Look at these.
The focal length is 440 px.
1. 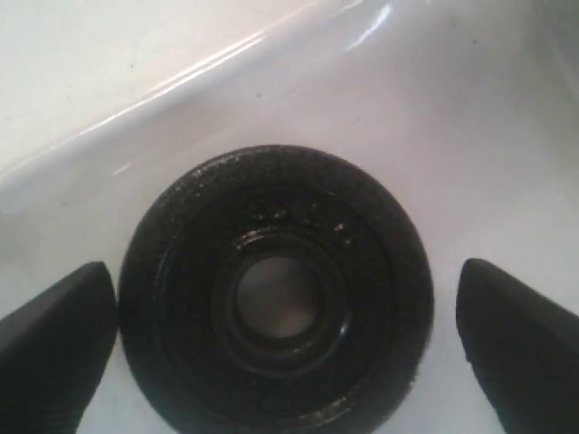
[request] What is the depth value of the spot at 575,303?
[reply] About 149 millimetres from the camera.
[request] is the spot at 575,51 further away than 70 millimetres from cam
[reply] Yep
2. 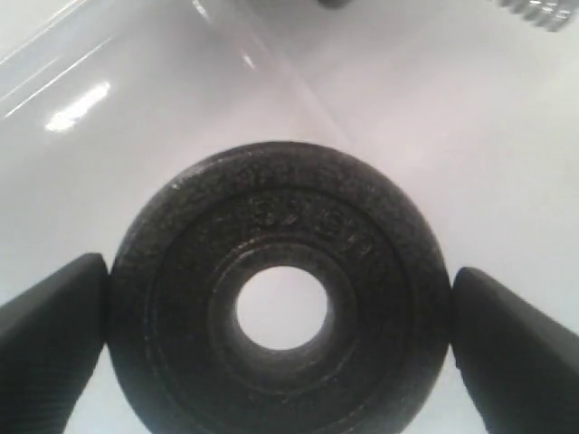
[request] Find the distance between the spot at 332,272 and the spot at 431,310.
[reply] Approximately 23 millimetres.
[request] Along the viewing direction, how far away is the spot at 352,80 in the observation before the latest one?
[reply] Roughly 154 millimetres from the viewpoint.
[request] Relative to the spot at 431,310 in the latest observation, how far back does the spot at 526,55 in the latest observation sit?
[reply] 148 millimetres farther.
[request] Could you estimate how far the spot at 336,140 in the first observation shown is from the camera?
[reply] 151 millimetres or so.
